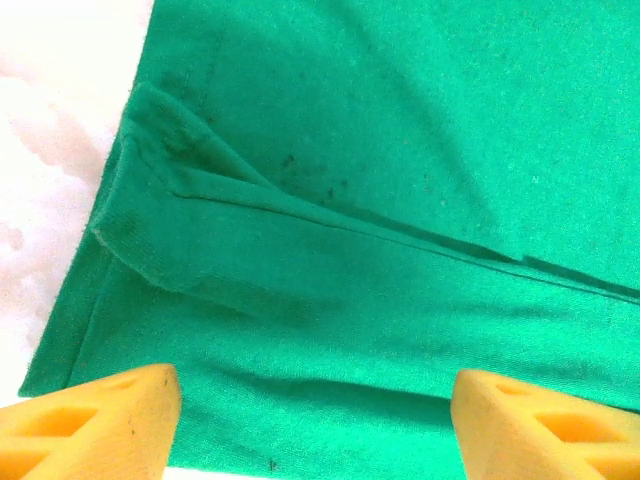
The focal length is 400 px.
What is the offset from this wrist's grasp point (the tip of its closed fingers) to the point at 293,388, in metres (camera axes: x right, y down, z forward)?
(-0.007, 0.013, 0.035)

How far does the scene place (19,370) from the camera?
112mm

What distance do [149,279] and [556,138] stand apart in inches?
6.27

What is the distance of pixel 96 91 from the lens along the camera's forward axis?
11.5cm

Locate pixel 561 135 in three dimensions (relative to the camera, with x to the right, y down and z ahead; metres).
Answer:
(0.099, -0.043, 0.156)

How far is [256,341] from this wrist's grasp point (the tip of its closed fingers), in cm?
3.7

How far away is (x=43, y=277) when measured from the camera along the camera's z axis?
11.3 cm

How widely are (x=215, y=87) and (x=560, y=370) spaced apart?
16.7 centimetres

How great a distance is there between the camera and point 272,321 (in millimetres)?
127

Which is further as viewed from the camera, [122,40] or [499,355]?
[499,355]

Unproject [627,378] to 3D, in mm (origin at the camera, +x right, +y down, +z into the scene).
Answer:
(131, 56, 162)

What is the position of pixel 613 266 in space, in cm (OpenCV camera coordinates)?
(12.3, 0.9, 16.0)

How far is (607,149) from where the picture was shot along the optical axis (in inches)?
6.30

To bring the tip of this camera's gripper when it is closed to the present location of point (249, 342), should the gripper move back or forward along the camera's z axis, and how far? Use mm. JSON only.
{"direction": "forward", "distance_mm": 31}

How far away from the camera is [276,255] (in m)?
0.127

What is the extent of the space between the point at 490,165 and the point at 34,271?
155mm

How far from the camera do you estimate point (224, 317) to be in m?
0.123

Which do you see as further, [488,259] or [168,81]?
[488,259]

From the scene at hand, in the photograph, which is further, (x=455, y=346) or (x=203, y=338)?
(x=455, y=346)

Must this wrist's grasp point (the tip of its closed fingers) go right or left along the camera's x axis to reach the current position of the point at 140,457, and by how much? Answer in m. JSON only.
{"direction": "left", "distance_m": 0.034}

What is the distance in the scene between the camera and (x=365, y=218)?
13.5 centimetres

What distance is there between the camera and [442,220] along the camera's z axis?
5.57 inches

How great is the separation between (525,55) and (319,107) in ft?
0.289

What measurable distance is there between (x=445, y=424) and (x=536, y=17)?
0.161 meters
